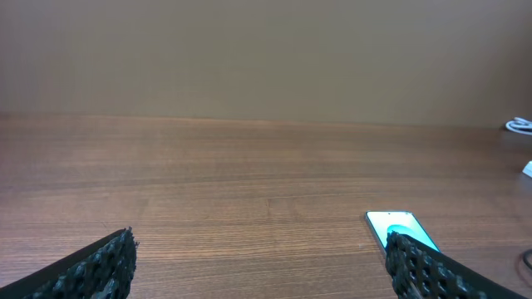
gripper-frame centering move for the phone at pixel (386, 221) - Right: 161 millimeters, down: 171 millimeters
